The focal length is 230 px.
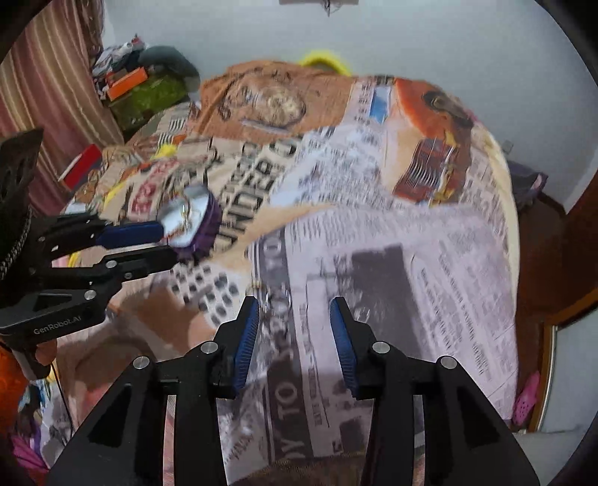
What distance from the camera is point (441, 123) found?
14.87 inches

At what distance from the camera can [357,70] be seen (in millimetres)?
950

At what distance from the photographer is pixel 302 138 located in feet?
1.105

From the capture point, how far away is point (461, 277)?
185 mm

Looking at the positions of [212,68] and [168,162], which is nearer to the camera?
[168,162]

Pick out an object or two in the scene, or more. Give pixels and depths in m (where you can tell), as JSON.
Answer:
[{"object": "green bag", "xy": [149, 94], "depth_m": 1.048}, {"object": "pink shoe", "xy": [525, 402]}, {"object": "newspaper-print cloth", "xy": [411, 243], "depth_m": 0.210}, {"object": "striped curtain", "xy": [48, 75]}]

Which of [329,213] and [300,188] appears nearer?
[329,213]

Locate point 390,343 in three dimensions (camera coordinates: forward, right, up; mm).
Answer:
(164, 81, -78)

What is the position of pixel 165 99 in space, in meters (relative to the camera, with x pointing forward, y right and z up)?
(1.184, -0.879, 1.028)

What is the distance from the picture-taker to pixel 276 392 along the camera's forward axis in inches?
5.39

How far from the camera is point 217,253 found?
25.6cm

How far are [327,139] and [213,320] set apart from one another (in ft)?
1.016

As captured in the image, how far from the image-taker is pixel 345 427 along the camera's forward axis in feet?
0.394

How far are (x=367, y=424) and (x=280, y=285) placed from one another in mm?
132

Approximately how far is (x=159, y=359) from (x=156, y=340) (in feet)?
0.058

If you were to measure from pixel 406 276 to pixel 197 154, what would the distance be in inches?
19.60

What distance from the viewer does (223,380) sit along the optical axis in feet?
0.215

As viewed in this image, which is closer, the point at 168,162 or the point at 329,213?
the point at 329,213
